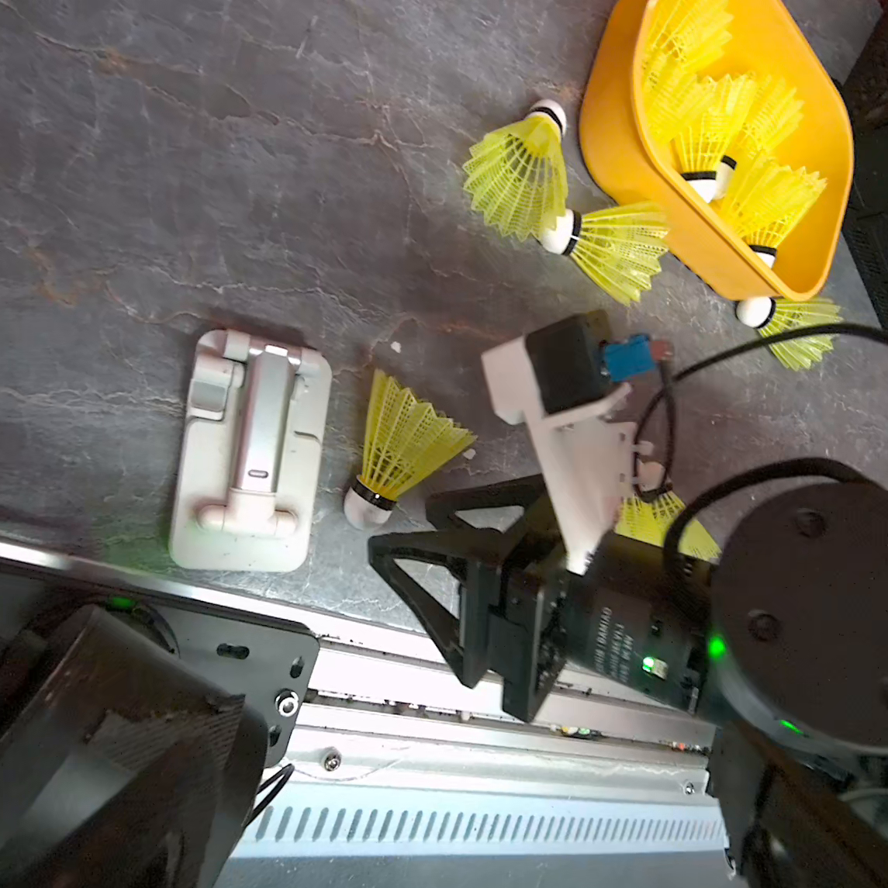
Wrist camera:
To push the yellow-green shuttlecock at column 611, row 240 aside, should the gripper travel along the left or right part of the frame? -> right
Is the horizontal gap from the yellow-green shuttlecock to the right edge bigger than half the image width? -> no
